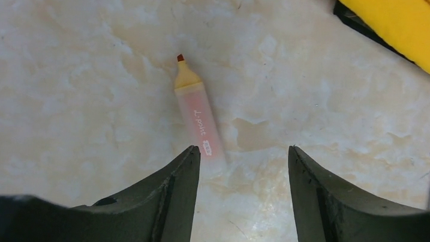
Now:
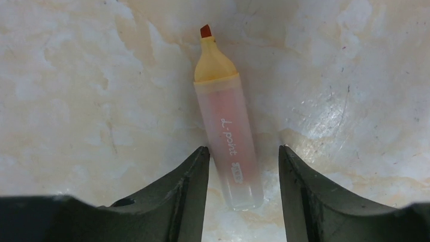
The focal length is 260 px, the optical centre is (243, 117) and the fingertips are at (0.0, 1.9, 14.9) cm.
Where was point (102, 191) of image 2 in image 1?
[104, 181]
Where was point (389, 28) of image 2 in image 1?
[288, 52]
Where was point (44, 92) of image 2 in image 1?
[65, 107]
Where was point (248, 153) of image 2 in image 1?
[214, 134]
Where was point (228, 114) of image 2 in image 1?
[198, 107]
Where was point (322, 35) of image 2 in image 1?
[251, 57]
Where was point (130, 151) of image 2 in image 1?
[128, 145]
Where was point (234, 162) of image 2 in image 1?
[205, 140]
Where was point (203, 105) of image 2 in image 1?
[181, 103]
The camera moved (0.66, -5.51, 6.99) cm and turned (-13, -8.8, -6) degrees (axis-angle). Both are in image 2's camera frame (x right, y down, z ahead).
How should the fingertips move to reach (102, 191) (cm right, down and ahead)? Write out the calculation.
Same point in image 1: (104, 181)
Lens distortion: small
With the camera's turn undone = (104, 181) rotated by (13, 8.8, 6) degrees = (152, 107)
Disparity in y = 107 − 191 = -84 px
Pixels from centre = 107 − 117 = -10 px
Depth = (focal length × move down − pixels from centre × move ahead) / disparity = (260 × (-5.51) − (-10) × 6.99) / (-84) = (-1432.6 − (-69.9)) / (-84) = -1362.7 / (-84) = 16.2 cm
Right of the camera = (x − centre x) × depth / focal length = (102 − 243) × 16.2 / 260 = -8.8 cm
Down from the camera = (y − centre y) × depth / focal length = (191 − 117) × 16.2 / 260 = 4.6 cm
From the fingertips = (right, down, depth) − fingertips = (-8.8, 4.6, 16.2) − (0.0, 1.9, 14.9) = (-8.8, 2.7, 1.3) cm
Between the fingers? no
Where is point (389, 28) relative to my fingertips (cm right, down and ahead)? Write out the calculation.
Same point in image 1: (288, 52)
Lens distortion: small
With the camera's turn undone = (288, 52) rotated by (13, 8.8, 6) degrees = (348, -12)
Disparity in x = 348 − 389 = -41 px
Pixels from centre = 348 − 243 = 105 px
Depth = (focal length × move right − pixels from centre × move ahead) / disparity = (260 × 0.66 − 105 × 6.99) / (-41) = (171.6 − 733.95) / (-41) = -562.35 / (-41) = 13.7 cm
Right of the camera ≈ 7.8 cm
Down from the camera ≈ -4.8 cm
From the fingertips = (right, down, depth) − fingertips = (7.8, -4.8, 13.7) − (0.0, 1.9, 14.9) = (7.8, -6.7, -1.2) cm
Between the fingers? no
